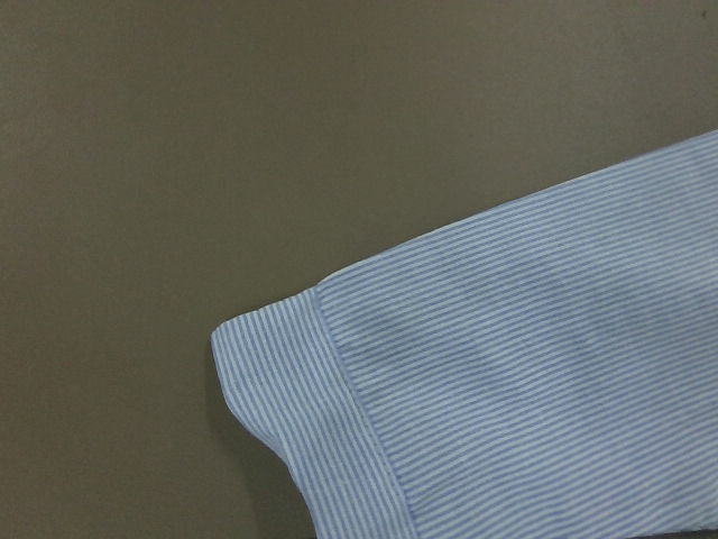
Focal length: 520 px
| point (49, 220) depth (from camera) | 0.204 m. |
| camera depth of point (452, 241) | 0.211 m. |
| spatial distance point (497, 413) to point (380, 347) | 0.051 m. |
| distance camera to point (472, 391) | 0.199 m. |
